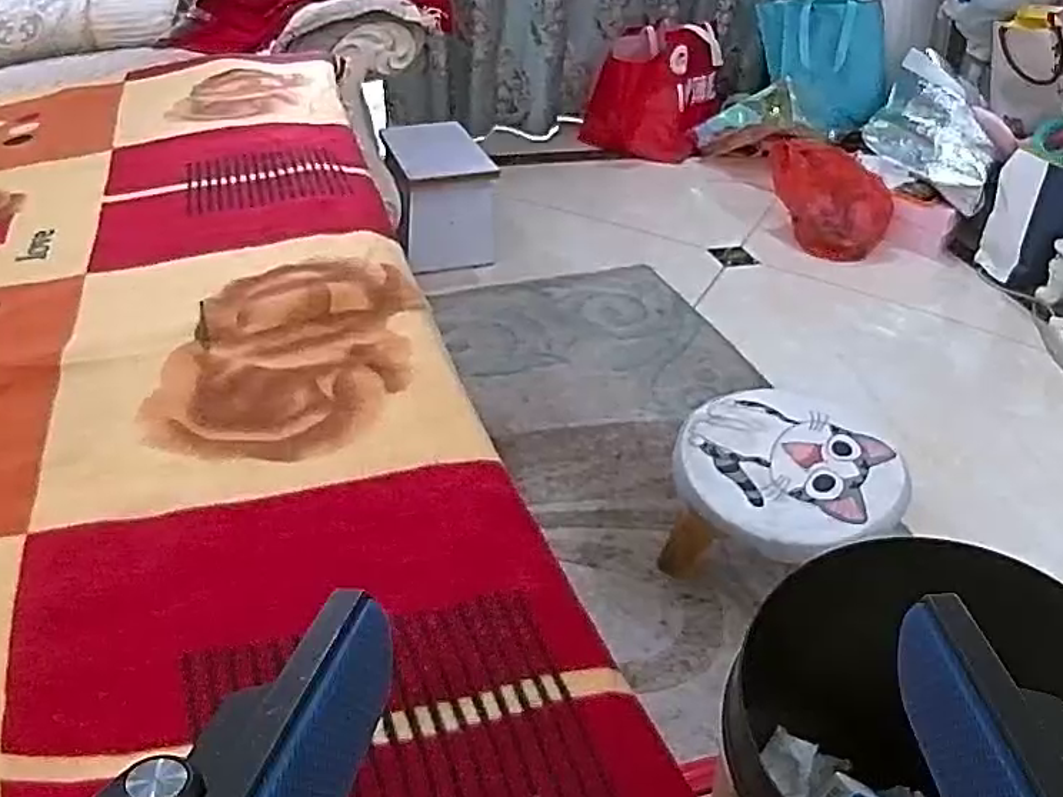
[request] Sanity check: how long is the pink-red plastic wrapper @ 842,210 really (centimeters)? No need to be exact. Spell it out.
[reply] Thirty-one centimetres
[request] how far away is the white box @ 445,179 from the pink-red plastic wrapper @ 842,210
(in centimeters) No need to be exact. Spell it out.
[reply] Eighty-three centimetres
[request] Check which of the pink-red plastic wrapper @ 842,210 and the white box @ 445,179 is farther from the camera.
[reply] The pink-red plastic wrapper
